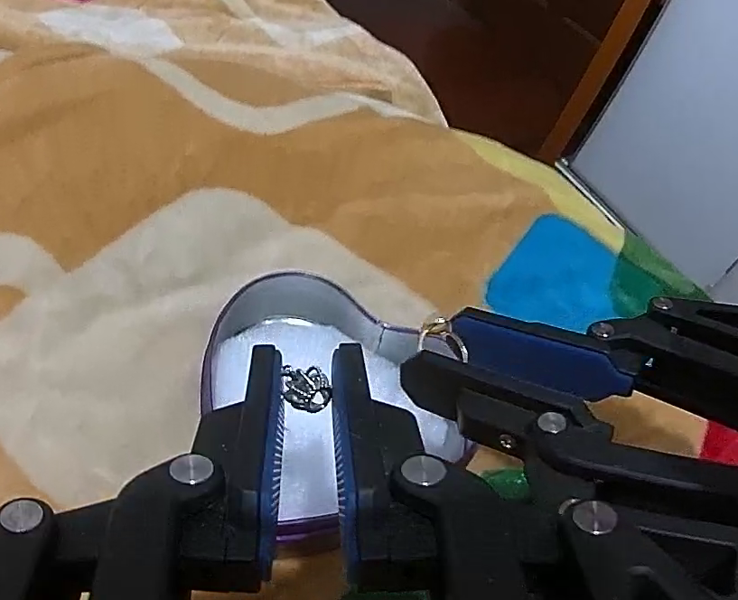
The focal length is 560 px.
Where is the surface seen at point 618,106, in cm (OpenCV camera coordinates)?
(57.3, -41.3, 110.8)

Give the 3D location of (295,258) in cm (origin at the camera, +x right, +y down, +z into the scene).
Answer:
(-3.2, -1.8, 24.4)

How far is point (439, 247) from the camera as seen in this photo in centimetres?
27.0

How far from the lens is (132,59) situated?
264mm

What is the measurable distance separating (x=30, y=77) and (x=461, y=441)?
0.829ft

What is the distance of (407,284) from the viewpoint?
253mm

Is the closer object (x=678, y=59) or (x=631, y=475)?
(x=631, y=475)

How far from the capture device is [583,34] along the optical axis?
1.627 metres

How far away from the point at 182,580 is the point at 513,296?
0.734 feet

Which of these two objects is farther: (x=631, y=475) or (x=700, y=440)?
(x=700, y=440)

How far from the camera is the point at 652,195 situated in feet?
3.690

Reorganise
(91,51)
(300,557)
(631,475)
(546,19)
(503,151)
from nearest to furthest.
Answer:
(631,475) → (300,557) → (91,51) → (503,151) → (546,19)

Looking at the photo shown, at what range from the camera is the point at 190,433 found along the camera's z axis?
7.38 inches

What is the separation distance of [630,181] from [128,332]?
122.1 centimetres

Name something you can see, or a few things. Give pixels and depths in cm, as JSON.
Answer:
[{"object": "small dark charm", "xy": [307, 387], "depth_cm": 18.8}]

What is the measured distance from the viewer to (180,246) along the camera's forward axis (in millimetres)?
225

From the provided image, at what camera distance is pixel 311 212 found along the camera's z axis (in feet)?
0.858

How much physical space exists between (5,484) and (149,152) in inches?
6.26
